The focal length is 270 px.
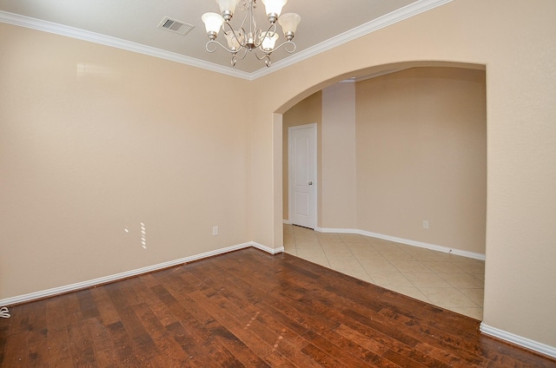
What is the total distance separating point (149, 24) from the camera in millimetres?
2785

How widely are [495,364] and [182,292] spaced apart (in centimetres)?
276

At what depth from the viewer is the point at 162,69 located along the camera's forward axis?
3486 mm

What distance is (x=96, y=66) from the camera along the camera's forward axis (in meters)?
3.03

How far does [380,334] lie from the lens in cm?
216

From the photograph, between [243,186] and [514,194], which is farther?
[243,186]

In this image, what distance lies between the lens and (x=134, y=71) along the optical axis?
129 inches

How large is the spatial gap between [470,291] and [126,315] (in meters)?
3.50

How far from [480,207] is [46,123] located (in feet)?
17.9

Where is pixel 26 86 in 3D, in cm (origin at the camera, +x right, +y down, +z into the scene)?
(-251, -97, 267)

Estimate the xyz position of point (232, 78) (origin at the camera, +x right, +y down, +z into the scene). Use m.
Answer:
(-0.71, -1.64, 4.17)

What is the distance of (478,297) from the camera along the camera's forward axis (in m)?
2.75

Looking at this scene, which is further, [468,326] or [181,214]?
[181,214]

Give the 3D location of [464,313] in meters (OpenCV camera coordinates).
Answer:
(1.71, 1.19, 2.46)

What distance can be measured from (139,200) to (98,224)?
19.6 inches

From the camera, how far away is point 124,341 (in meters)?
2.13

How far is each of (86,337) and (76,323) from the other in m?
0.30

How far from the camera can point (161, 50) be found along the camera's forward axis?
3.42 meters

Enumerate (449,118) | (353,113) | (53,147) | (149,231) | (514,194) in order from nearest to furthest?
(514,194) → (53,147) → (149,231) → (449,118) → (353,113)

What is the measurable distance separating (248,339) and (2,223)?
8.59 ft

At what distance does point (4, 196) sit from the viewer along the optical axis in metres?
2.60

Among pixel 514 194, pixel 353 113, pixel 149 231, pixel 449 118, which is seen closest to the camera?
pixel 514 194

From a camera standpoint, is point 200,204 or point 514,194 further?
point 200,204
